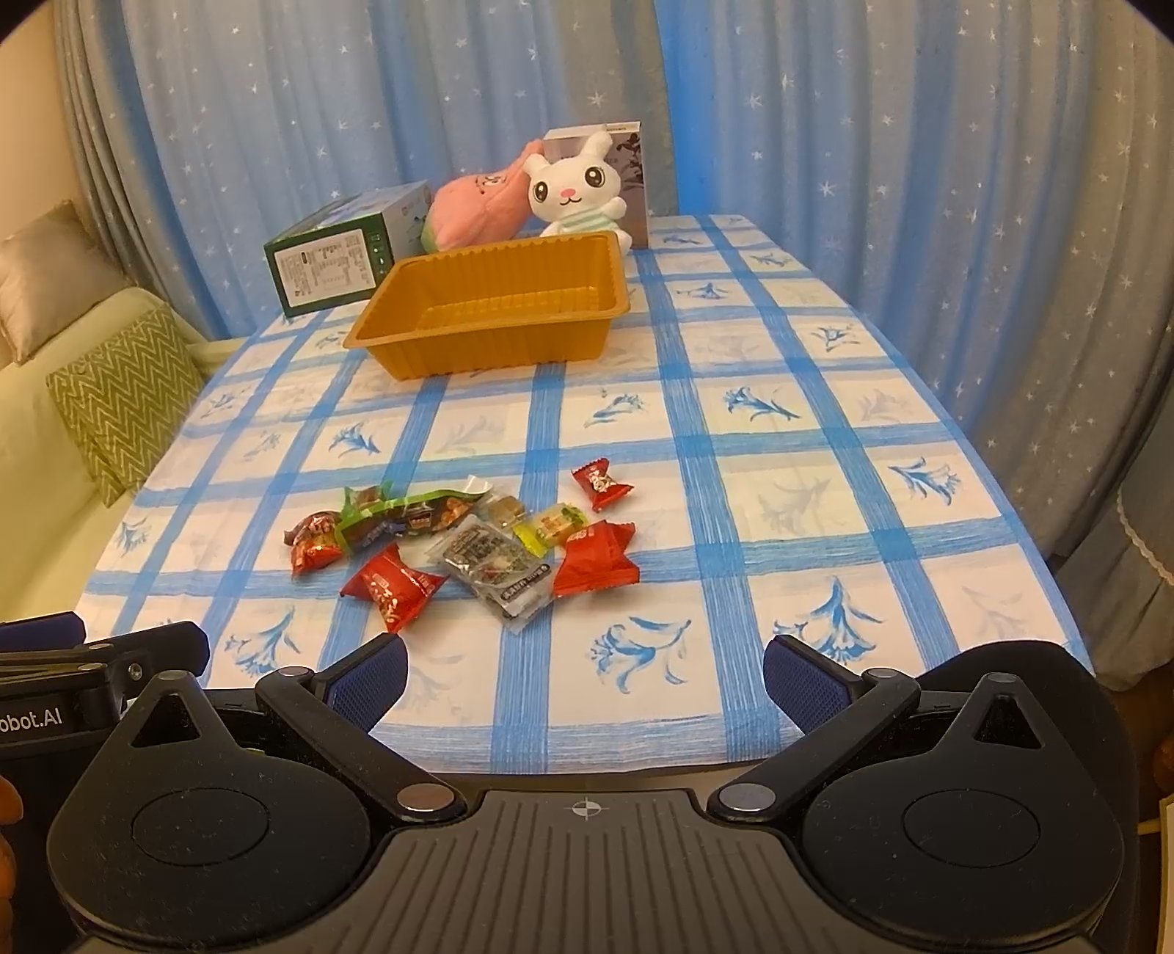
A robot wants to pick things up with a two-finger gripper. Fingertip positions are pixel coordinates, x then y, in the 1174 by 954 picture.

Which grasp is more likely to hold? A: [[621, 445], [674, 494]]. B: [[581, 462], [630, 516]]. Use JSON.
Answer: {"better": "B", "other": "misses"}

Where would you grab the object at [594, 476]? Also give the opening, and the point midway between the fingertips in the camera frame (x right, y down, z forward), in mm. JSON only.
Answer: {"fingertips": [[574, 500], [627, 478]], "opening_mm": 42, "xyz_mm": [11, -13, 381]}

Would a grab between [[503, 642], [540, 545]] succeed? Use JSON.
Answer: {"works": true}

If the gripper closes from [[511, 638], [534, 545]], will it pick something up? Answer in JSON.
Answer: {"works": true}

